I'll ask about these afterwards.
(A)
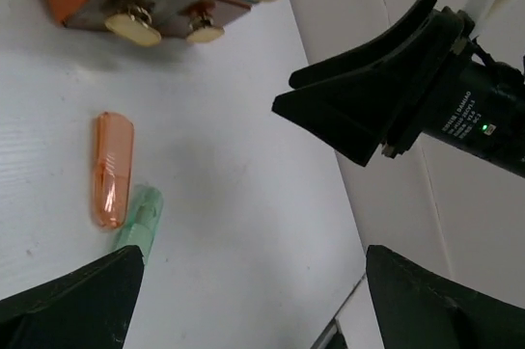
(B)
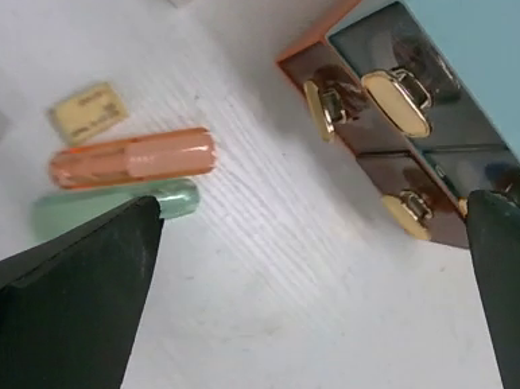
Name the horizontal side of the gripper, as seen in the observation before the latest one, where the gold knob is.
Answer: Left
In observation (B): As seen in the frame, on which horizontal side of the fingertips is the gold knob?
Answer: Right
